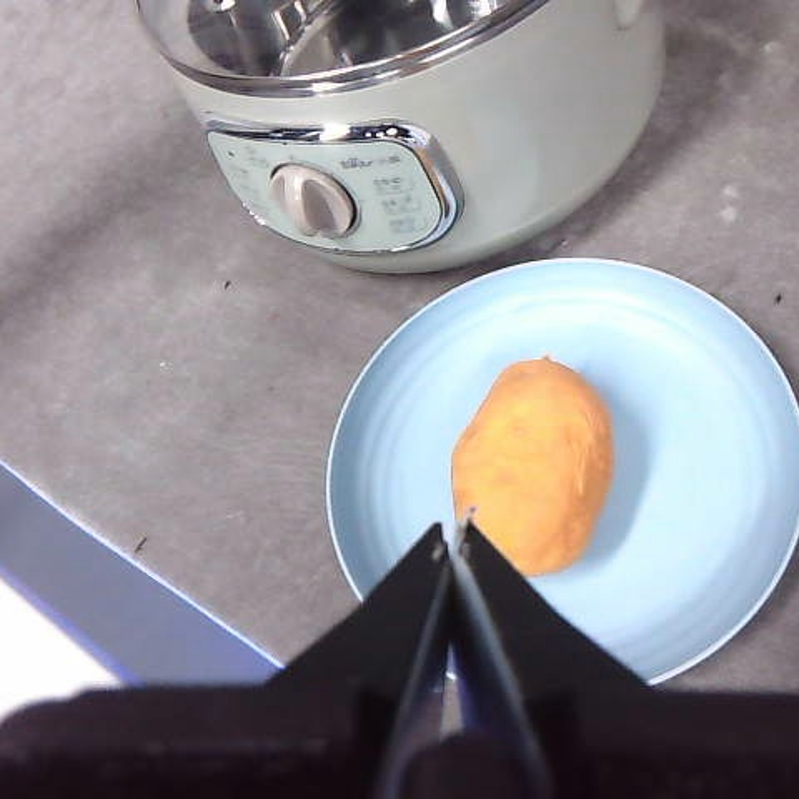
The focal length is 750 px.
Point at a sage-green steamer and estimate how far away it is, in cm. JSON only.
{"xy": [408, 127], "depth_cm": 31.0}
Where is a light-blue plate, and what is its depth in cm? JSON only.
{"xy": [706, 450], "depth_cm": 32.3}
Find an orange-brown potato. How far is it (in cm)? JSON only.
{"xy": [536, 463], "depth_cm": 28.6}
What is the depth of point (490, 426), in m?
0.300
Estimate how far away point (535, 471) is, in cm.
28.4
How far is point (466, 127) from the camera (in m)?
0.316
